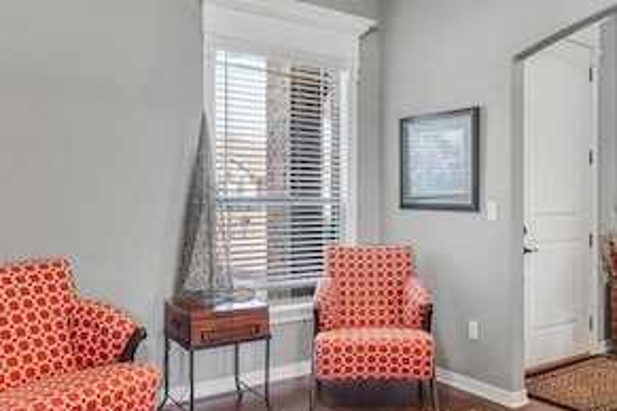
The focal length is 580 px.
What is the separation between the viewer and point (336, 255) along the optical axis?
3.93 metres

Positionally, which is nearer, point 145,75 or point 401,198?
point 145,75

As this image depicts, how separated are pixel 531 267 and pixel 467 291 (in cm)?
76

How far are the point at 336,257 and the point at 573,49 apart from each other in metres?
2.52

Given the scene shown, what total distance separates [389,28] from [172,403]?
3076 mm

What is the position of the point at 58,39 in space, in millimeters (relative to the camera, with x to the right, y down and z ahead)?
(-1365, -925, 3304)

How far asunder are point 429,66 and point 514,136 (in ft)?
2.98

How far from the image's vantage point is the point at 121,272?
3.48 metres

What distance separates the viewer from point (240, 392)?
3783 mm

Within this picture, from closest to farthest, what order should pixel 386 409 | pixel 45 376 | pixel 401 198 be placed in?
pixel 45 376 → pixel 386 409 → pixel 401 198

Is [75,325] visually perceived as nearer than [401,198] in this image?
Yes

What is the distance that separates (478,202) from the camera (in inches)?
145

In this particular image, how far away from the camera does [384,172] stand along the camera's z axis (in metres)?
4.50

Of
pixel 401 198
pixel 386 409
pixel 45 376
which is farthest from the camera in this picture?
pixel 401 198

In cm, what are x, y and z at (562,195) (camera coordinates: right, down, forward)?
(201, -8, 438)

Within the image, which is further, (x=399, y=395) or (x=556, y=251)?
(x=556, y=251)

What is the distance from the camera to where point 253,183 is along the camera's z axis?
396 centimetres

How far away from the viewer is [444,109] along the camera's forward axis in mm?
3947

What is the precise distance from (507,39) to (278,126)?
162 centimetres

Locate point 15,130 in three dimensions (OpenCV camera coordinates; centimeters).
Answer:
(-153, -40, 319)

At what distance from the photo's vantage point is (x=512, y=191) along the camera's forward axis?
11.4 ft

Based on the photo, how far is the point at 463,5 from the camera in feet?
12.4

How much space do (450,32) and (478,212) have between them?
126 cm
